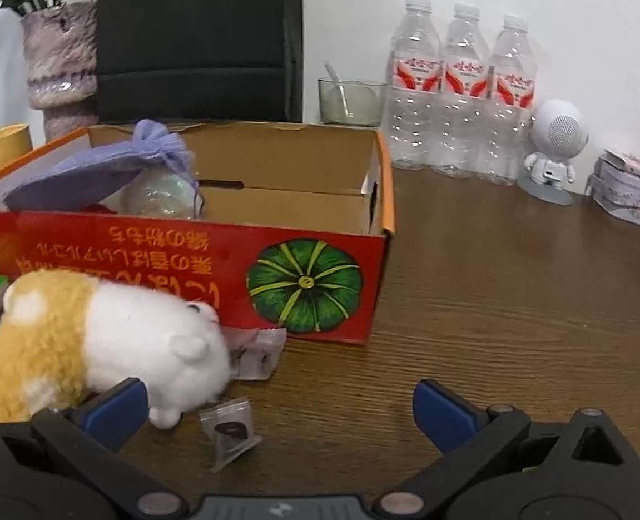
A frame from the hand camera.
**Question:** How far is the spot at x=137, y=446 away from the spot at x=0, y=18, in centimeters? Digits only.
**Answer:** 81.6

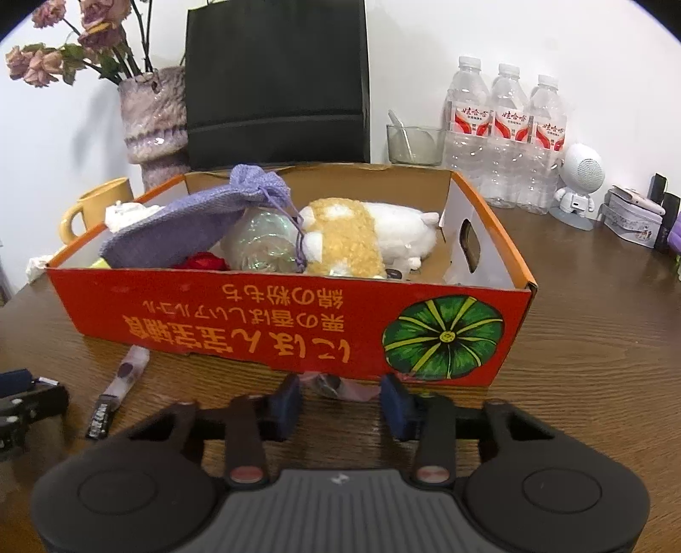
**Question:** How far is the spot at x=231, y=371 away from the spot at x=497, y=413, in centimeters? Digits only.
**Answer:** 15.4

